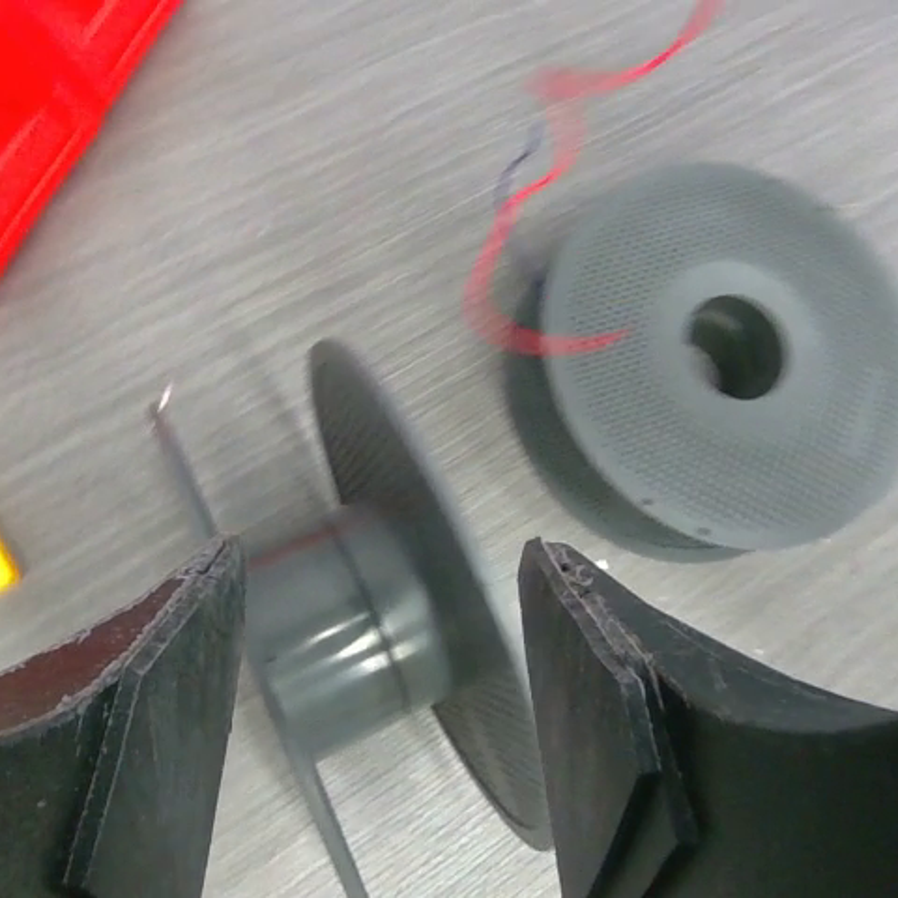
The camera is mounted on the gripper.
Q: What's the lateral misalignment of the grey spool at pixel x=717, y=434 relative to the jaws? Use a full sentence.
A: The side-to-side move that centers the gripper on the grey spool at pixel x=717, y=434 is 14.8 centimetres right.
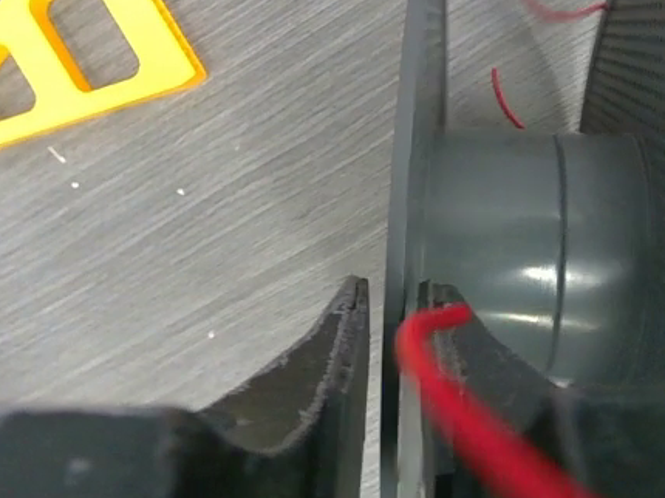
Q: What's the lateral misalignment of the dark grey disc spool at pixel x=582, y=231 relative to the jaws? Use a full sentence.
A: The side-to-side move that centers the gripper on the dark grey disc spool at pixel x=582, y=231 is 5.0 centimetres right.
